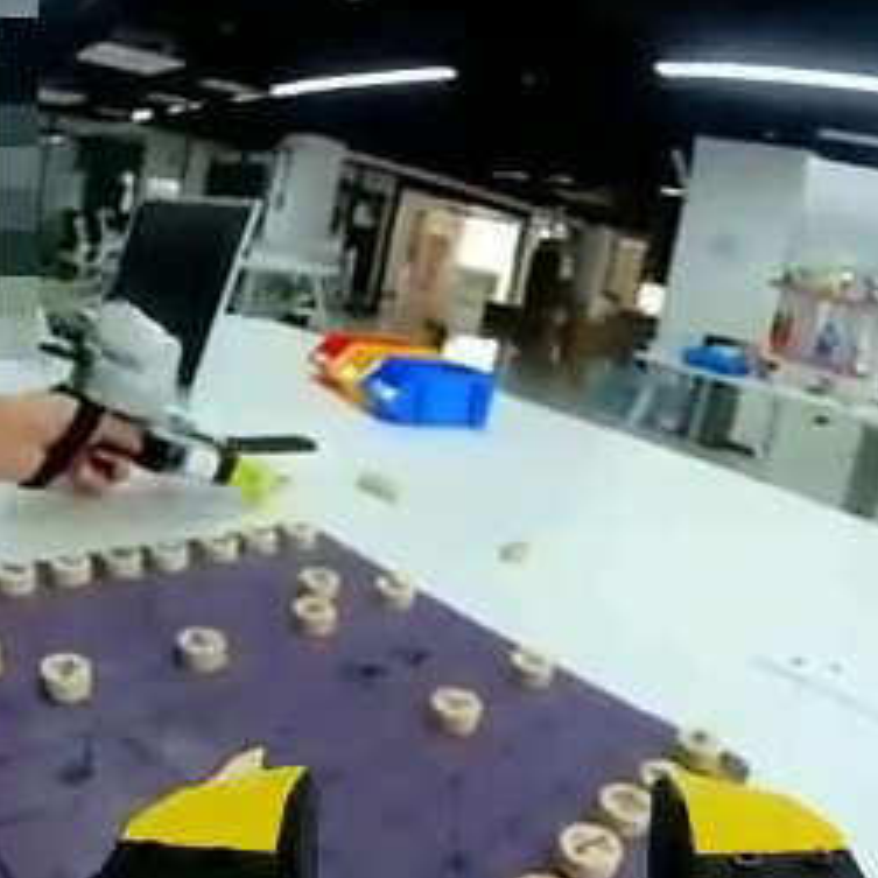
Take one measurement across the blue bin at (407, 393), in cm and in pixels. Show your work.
Physical span ≈ 19.2 cm
Opposite edges: (362, 391), (494, 391)
Span in pixels = 494 - 362 = 132 px
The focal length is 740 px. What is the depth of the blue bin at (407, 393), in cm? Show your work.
Depth = focal length · physical span / span in pixels = 740 · 19.2 / 132 = 107.6 cm
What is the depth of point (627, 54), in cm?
402.6
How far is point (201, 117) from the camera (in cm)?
509.4
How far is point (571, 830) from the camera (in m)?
0.284
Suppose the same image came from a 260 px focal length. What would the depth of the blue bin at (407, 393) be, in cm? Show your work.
Depth = focal length · physical span / span in pixels = 260 · 19.2 / 132 = 37.8 cm
